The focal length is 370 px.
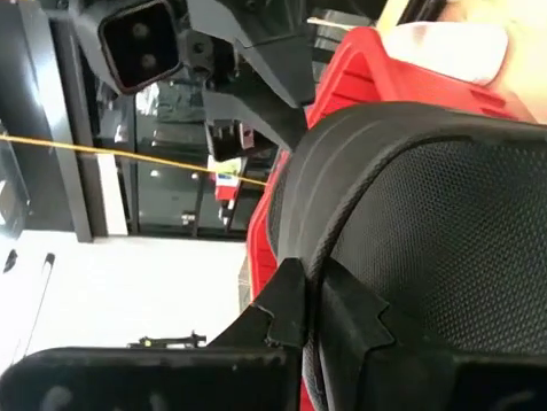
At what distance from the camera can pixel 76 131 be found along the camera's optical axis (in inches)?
163.95

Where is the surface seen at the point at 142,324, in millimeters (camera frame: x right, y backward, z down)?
(-1749, -4933, 1589)

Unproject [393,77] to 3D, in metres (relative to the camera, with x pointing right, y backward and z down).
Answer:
(0.115, -0.354, -0.122)

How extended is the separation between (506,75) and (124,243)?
18.697 feet

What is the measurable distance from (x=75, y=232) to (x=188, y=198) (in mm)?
1747

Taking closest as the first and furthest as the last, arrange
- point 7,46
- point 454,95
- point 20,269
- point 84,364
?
point 84,364 < point 454,95 < point 7,46 < point 20,269

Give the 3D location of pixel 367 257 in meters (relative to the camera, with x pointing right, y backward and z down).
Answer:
(0.037, -0.145, 0.020)

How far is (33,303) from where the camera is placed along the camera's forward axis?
4.52m

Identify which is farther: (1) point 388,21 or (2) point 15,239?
(2) point 15,239

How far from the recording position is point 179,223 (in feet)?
18.81

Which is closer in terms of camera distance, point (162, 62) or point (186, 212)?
point (162, 62)

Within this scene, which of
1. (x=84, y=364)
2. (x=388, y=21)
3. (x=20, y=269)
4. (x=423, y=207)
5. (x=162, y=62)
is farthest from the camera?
(x=20, y=269)

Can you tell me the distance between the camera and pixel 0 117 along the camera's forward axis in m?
4.05

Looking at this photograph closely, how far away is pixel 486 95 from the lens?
0.43m

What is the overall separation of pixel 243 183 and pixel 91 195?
10.366 ft

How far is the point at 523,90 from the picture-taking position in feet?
1.40

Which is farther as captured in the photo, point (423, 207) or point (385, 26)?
point (385, 26)

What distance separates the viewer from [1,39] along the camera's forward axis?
3.48m

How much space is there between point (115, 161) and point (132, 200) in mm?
768

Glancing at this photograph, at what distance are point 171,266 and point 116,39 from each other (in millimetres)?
5582

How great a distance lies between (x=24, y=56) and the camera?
360.3 centimetres

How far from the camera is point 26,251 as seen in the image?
16.104ft

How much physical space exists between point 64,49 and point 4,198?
66.86 inches
